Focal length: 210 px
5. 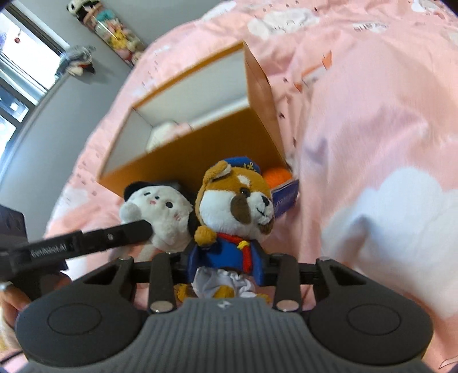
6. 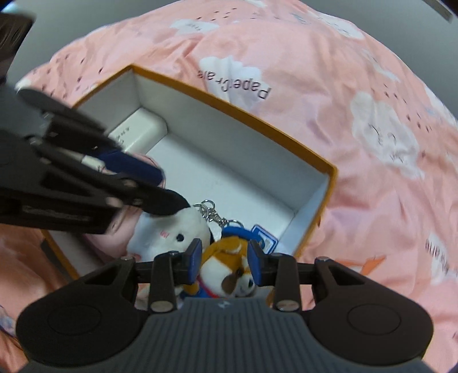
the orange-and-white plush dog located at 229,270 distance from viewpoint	190 mm
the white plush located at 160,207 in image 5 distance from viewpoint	195 mm
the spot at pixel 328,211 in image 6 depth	289 mm
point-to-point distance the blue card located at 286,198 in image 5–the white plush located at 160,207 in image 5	120 mm
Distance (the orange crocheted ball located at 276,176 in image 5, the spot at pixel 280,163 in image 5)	24 mm
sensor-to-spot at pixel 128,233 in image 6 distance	196 mm
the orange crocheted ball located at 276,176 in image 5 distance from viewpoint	268 mm
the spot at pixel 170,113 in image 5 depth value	462 mm
